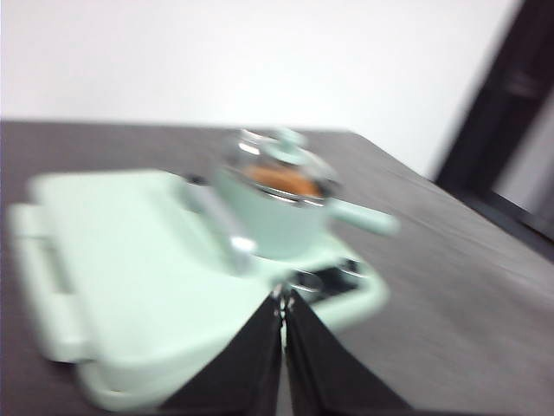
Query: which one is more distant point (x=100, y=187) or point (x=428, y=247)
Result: Point (x=428, y=247).
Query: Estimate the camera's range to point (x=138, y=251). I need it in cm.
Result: 36.9 centimeters.
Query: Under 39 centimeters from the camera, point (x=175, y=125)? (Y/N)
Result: N.
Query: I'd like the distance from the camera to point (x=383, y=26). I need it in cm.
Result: 104.3 centimeters.
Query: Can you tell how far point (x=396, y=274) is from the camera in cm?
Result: 63.5 centimeters.
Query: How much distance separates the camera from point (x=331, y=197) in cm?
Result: 47.4 centimeters.
